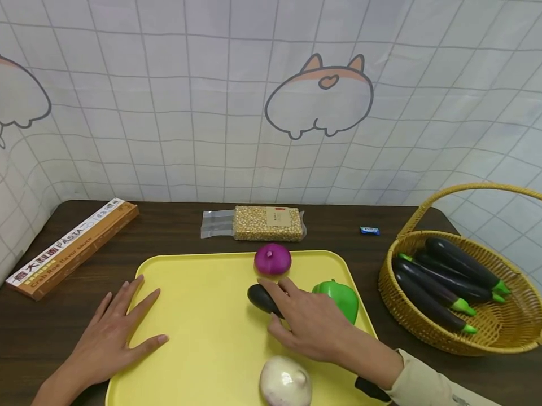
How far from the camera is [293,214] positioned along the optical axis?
683 mm

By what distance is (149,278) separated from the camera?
53.3cm

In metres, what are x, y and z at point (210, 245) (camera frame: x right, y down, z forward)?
(-0.137, 0.108, 0.627)

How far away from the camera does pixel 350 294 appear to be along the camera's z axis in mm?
502

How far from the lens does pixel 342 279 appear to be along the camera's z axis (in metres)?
0.584

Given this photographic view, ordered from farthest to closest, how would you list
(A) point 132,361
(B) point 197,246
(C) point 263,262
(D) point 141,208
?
(D) point 141,208, (B) point 197,246, (C) point 263,262, (A) point 132,361

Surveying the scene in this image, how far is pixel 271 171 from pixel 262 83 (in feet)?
0.744

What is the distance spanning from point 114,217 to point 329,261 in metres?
0.493

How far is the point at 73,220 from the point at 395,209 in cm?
80.6

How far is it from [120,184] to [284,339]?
0.540 meters

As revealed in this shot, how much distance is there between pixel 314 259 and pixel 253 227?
0.152 metres

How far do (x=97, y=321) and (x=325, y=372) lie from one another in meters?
0.383

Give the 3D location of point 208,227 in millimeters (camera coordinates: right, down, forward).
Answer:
(-147, 65, 651)

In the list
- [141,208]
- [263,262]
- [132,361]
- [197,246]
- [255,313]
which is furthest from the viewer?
[141,208]

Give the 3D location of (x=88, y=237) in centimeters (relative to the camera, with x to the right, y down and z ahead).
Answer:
(-38.9, 8.3, 56.6)

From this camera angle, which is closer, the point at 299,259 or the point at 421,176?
the point at 299,259

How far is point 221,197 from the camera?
72.9 centimetres

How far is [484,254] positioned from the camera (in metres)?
0.606

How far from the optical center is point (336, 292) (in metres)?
0.498

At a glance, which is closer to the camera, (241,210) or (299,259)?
(299,259)

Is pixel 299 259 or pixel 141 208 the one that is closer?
pixel 299 259

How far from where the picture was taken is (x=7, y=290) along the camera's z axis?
1.618 feet

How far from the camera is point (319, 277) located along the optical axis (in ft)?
1.914
